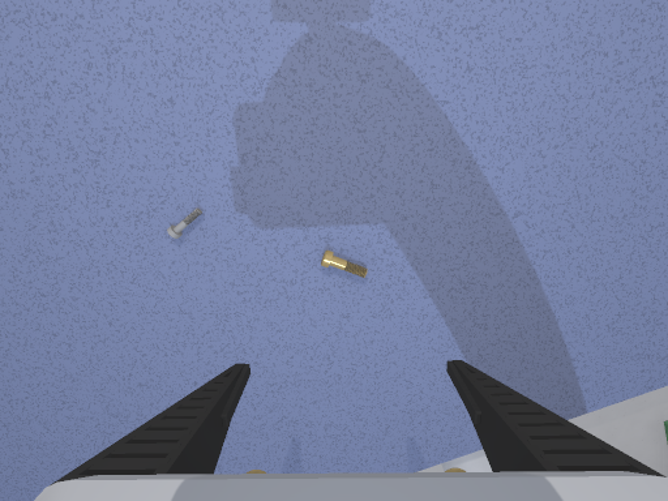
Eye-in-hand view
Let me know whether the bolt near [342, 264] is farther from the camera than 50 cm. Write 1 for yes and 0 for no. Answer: 0
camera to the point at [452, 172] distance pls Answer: 21.5 cm
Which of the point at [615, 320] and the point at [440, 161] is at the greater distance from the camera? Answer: the point at [615, 320]
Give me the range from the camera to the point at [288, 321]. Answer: 24.5 cm
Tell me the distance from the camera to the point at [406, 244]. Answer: 22.9 cm
